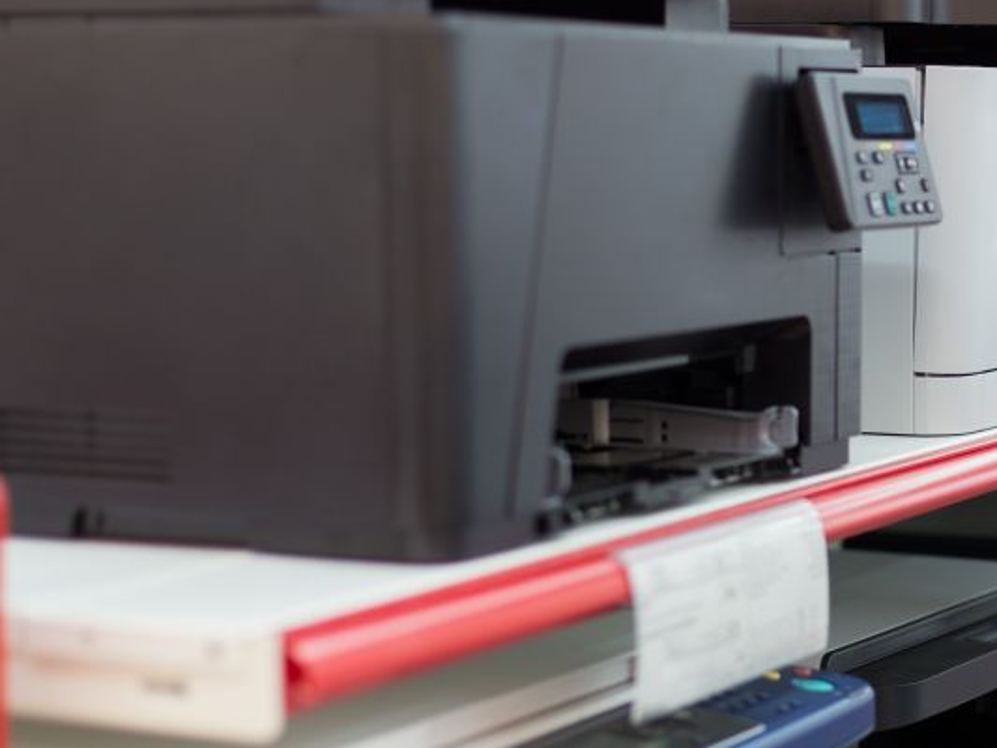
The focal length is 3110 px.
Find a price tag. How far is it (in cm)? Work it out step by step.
Pixel: (726, 604)
Edge pixels: (635, 672), (823, 533)
Apparent size = √((823 - 635)² + (672 - 533)²) = 234 px
Actual size ≈ 14.1 cm
Depth = focal length × actual size / apparent size = 3110 × 14.1 / 234 = 187.4 cm
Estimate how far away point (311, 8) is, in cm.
174.4
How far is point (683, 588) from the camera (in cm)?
183.5
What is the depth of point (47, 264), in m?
1.798
